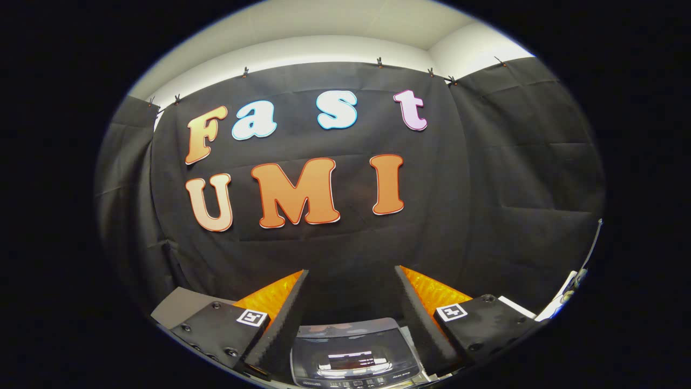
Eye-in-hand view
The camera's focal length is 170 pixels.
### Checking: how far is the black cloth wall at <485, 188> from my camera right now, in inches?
34.0 in

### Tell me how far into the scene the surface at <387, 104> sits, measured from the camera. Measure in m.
0.817 m

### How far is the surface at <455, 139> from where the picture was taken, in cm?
92.1 cm

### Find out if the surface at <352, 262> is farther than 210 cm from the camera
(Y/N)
N

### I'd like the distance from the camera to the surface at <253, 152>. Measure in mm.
695 mm

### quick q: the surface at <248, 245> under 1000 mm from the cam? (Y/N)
Y

